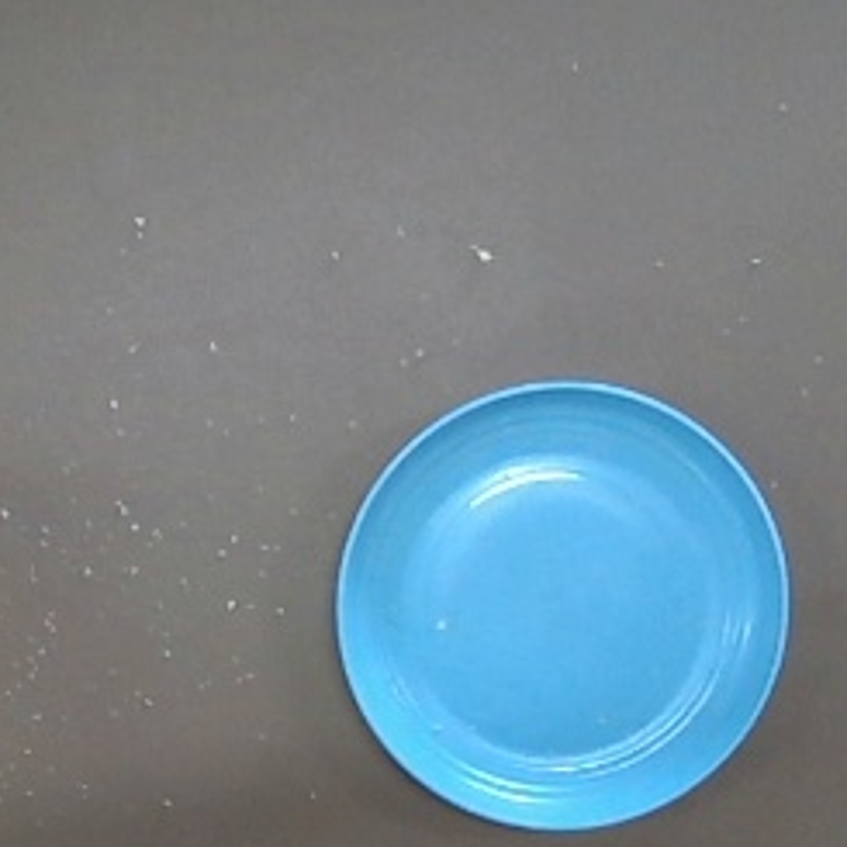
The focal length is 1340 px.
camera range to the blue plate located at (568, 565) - 601 millimeters.
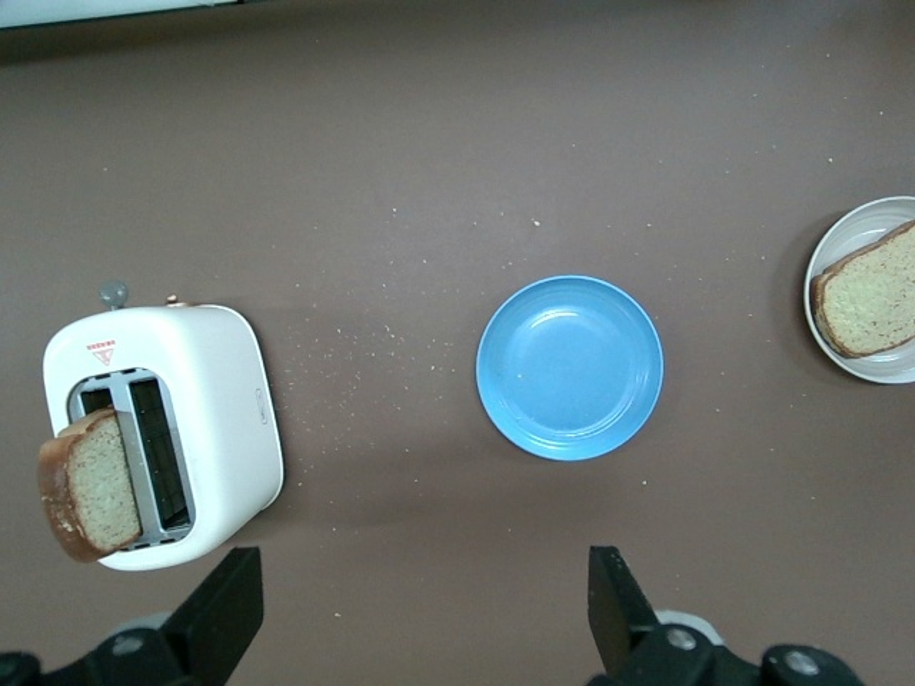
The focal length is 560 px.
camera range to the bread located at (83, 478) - 408 millimeters.
